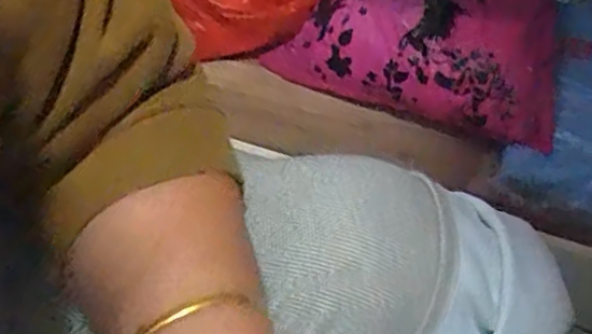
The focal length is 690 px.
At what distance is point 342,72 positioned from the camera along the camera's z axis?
0.798 meters

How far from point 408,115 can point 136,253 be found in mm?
524

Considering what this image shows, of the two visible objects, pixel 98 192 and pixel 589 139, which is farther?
pixel 589 139

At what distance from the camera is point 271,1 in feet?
2.752

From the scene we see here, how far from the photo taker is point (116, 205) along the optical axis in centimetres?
29.2

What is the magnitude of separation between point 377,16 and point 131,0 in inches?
19.00

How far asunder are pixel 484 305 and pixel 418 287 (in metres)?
0.065

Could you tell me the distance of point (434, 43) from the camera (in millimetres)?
724

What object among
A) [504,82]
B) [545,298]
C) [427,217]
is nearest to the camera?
[427,217]

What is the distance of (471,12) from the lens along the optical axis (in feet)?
2.366

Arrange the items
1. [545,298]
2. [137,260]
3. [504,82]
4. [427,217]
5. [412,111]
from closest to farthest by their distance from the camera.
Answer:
[137,260], [427,217], [545,298], [504,82], [412,111]

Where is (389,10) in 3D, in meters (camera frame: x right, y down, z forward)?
(0.103, -0.175, 0.752)

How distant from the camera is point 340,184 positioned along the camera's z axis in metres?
0.375

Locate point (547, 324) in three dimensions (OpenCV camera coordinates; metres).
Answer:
(0.158, 0.100, 0.423)

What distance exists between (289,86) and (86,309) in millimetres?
578

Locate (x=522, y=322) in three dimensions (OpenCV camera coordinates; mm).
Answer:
(138, 96, 413)

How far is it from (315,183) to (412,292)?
7.7cm

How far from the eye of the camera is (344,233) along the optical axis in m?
0.360

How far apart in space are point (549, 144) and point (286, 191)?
397 millimetres

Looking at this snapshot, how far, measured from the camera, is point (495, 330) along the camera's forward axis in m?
0.410

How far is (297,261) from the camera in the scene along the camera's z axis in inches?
13.92

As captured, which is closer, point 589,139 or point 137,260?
point 137,260
